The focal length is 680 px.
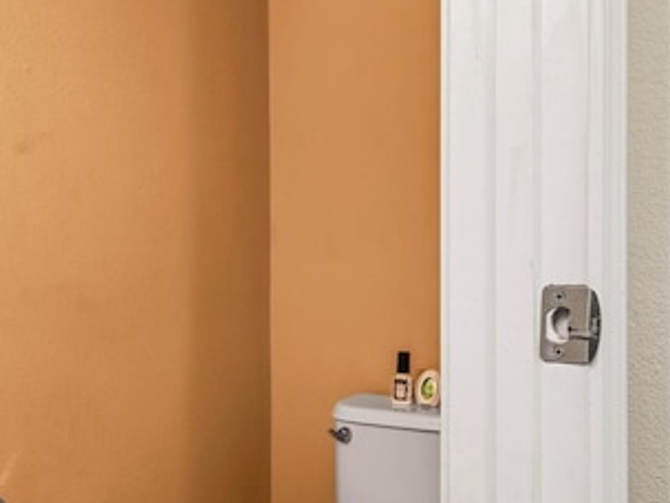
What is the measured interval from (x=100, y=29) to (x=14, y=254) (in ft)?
1.76

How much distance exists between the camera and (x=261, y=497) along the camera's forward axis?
1.93 metres

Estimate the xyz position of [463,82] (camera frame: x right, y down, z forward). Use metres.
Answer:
(0.13, -0.16, 0.66)

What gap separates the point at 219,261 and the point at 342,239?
1.08 feet

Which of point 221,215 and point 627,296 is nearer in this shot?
point 627,296

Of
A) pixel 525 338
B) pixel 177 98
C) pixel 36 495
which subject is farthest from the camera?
pixel 177 98

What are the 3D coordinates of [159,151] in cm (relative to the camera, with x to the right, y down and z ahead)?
(-40, -23, 173)

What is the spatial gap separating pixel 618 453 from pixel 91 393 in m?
1.25

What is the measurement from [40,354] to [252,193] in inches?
28.5

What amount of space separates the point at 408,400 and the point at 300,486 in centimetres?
48

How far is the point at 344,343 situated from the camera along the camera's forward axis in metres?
1.86

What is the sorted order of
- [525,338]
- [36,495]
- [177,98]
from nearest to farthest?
1. [525,338]
2. [36,495]
3. [177,98]

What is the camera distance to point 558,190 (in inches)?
23.7

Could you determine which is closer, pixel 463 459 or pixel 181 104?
pixel 463 459

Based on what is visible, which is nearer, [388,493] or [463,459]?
[463,459]

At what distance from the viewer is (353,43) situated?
1909 mm

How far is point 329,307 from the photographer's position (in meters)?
1.90

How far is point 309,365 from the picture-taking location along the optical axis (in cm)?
192

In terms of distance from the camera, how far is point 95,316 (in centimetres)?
157

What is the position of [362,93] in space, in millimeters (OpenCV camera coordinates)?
(85, -417, 1882)

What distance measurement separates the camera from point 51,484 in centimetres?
145

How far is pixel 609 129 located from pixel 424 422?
1038 millimetres

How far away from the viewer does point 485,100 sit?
0.65 m
